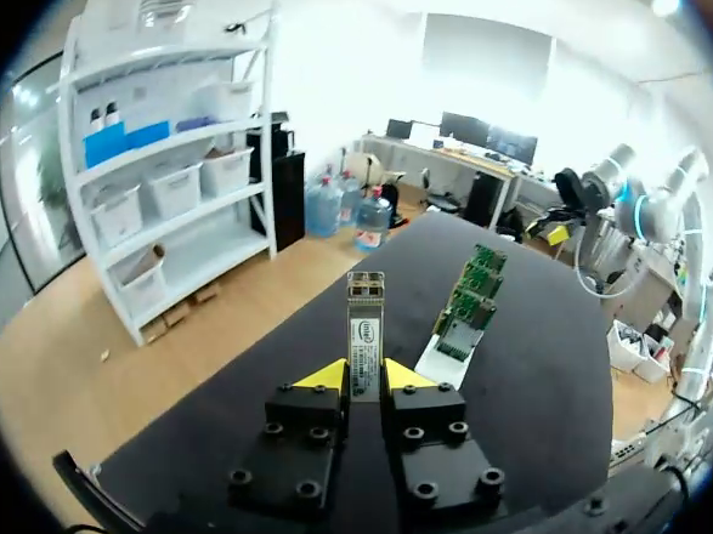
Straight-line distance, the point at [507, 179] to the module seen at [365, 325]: 2.46 meters.
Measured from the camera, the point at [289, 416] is 0.07 meters away.
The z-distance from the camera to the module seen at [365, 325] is 0.11 meters.
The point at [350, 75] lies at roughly 2.10 meters from the camera.
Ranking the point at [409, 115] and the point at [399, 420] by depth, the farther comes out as the point at [409, 115].
